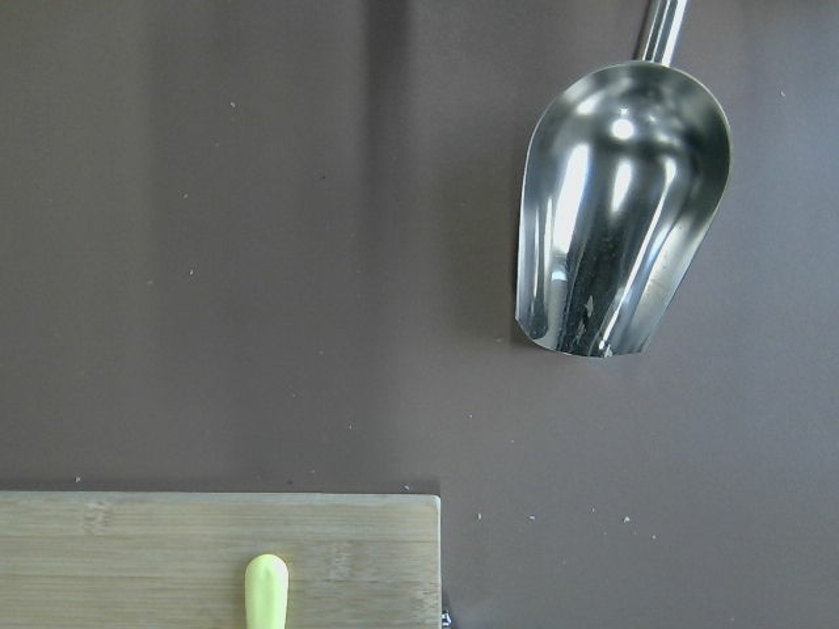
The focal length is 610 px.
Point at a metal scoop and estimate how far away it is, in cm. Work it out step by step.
Pixel: (623, 211)
Opposite edges: (525, 159), (722, 194)
Span in the image = √((722 − 525)² + (194 − 159)²) = 200 px
Physical span ≈ 9.7 cm
Distance from the camera = focal length × physical span ÷ span in the image = 610 × 9.7 ÷ 200 = 29.6 cm
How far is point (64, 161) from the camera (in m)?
0.341
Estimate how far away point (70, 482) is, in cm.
34.3
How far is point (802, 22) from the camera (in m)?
0.328
